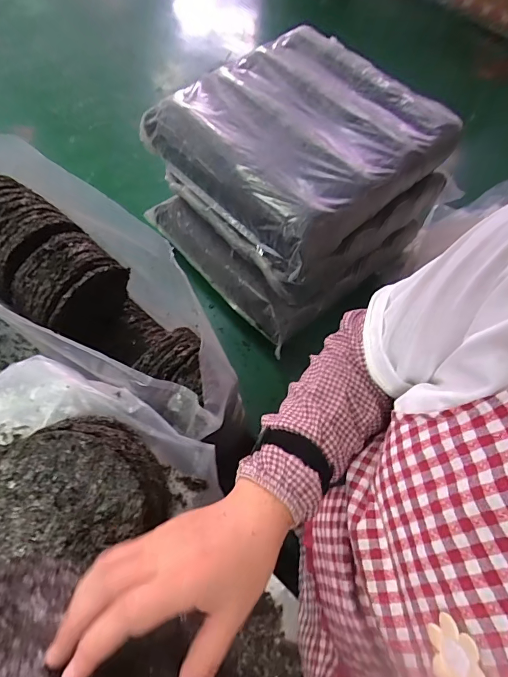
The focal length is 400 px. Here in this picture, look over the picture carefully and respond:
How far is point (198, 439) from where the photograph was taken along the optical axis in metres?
0.612

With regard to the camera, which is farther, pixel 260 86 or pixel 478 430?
pixel 260 86

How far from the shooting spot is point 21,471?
0.439m

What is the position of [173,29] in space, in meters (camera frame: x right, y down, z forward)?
(-0.429, -1.651, 2.148)

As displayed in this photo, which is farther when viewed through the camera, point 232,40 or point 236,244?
point 232,40

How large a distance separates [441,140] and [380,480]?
4.365ft

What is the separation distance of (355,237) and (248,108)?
0.502m

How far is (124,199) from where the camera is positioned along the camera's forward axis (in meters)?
1.827

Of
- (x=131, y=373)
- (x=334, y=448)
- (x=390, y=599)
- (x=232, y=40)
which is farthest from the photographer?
(x=232, y=40)

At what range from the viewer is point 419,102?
4.225ft

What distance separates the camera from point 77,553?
41.4cm

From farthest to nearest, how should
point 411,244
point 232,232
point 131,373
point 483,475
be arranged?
1. point 411,244
2. point 232,232
3. point 131,373
4. point 483,475

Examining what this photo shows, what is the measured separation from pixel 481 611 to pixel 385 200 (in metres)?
1.226

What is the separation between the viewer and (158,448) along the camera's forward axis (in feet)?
1.927

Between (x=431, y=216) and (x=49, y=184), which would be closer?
(x=49, y=184)

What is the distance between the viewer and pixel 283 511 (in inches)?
11.97

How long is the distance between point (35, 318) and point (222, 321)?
2.921 ft

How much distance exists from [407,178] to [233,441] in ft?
3.360

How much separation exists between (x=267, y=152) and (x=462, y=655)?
1.139 m

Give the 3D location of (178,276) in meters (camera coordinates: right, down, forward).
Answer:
(-0.130, -0.107, 0.693)

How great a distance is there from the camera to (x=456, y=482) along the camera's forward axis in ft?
0.802

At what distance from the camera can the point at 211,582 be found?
0.850 ft

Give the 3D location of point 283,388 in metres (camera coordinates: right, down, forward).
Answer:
(0.110, 0.185, 1.482)
